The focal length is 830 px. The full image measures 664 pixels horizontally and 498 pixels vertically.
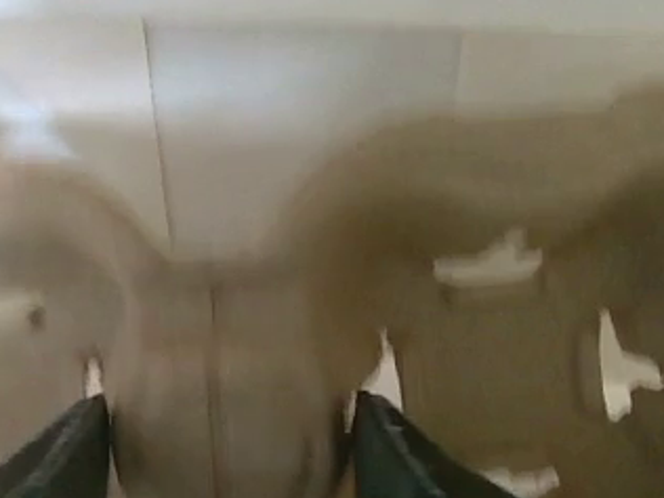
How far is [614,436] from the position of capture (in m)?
0.170

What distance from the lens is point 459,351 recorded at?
167 mm

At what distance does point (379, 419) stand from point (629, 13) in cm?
9.9

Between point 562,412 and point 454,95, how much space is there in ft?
0.222

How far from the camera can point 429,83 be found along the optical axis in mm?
171

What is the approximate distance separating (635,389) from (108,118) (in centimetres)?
12.1

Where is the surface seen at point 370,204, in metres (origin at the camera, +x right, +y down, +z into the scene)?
(0.006, -0.008, 0.148)

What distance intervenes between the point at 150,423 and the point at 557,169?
8.4 centimetres

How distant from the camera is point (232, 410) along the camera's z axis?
13.6cm

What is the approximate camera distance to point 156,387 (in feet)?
0.443

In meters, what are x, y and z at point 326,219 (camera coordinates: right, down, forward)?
(-0.001, -0.005, 0.147)

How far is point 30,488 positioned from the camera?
9.4 cm

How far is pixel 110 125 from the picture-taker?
0.172 metres

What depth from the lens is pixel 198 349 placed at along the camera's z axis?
136mm

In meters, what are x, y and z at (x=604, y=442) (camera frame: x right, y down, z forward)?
(0.054, 0.039, 0.170)

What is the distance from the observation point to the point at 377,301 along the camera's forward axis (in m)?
0.159
